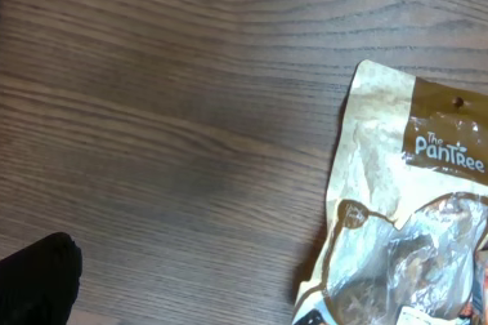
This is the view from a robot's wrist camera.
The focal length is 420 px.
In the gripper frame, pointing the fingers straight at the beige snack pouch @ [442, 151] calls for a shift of 10 cm right and 8 cm down.
